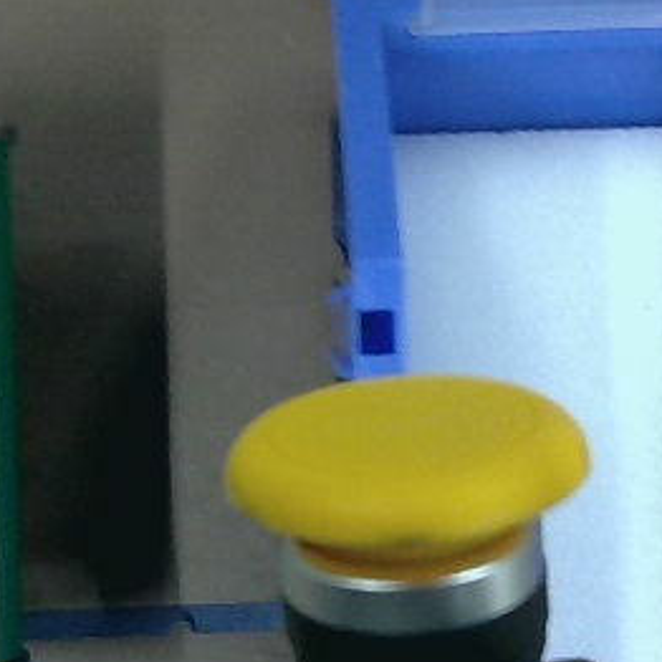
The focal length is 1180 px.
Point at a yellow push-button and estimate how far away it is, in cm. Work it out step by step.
Pixel: (390, 473)
Endpoints: (226, 475), (584, 475)
Size in pixels = 584 - 226 = 358 px
Physical size ≈ 4.1 cm
Depth = focal length · physical size / size in pixels = 1180 · 4.1 / 358 = 13.5 cm
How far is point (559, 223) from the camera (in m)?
0.371
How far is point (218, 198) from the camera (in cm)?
39.6
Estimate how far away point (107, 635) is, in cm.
39.9
